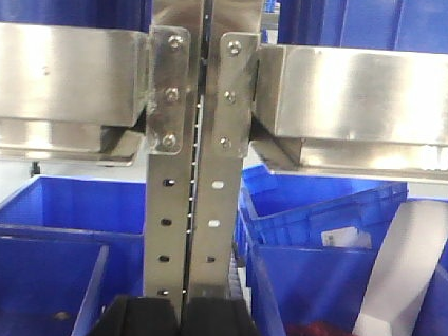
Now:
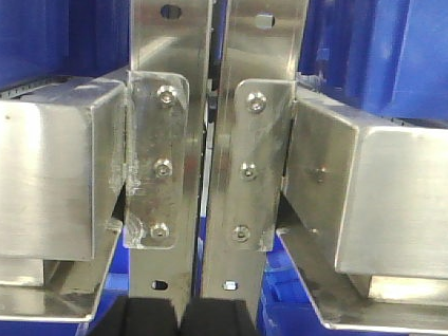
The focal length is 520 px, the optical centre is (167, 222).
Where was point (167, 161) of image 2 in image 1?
[175, 88]
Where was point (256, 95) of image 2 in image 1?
[234, 43]
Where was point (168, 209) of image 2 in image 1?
[175, 124]
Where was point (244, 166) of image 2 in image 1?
[227, 93]
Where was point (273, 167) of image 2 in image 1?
[246, 94]
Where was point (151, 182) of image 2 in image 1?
[164, 104]
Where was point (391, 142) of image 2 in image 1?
[302, 54]
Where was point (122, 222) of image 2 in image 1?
[143, 133]
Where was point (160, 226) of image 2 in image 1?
[169, 137]
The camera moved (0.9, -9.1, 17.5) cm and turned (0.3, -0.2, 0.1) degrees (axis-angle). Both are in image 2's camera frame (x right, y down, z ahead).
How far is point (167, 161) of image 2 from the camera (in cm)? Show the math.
In image 1: (175, 88)
Lens distortion: small
Corrected for the turn = (175, 88) rotated by (-0.3, 0.2, -0.1) degrees = (177, 91)
Parallax in y = 91 − 161 = -70 px
Pixels from centre = 91 − 222 = -131 px
Depth = (focal length × move down − pixels from centre × move ahead) ÷ parallax = (520 × (-9.1) − (-131) × 17.5) ÷ (-70) = (-4732 − (-2292.5)) ÷ (-70) = -2439.5 ÷ (-70) = 34.9 cm
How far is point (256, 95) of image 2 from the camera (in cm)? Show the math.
In image 1: (234, 43)
Lens distortion: small
Corrected for the turn = (234, 43) rotated by (-0.3, 0.2, -0.1) degrees = (235, 46)
Parallax in y = 46 − 95 = -49 px
Pixels from centre = 46 − 222 = -176 px
Depth = (focal length × move down − pixels from centre × move ahead) ÷ parallax = (520 × (-9.1) − (-176) × 17.5) ÷ (-49) = (-4732 − (-3080)) ÷ (-49) = -1652 ÷ (-49) = 33.7 cm
